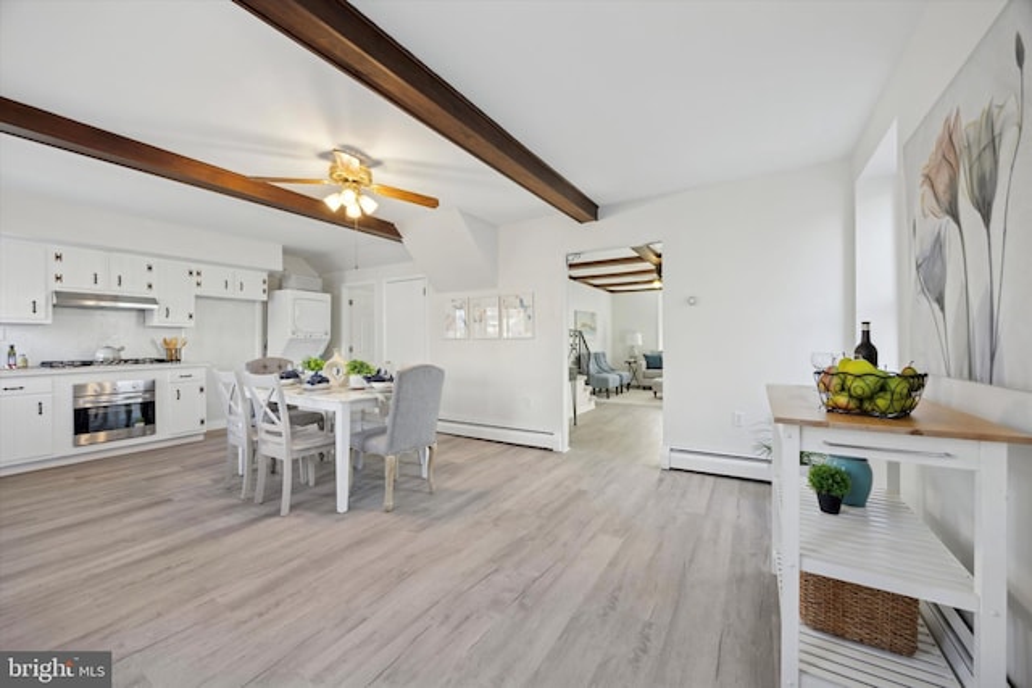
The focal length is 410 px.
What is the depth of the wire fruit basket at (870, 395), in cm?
119.4
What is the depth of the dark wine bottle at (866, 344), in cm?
168.2
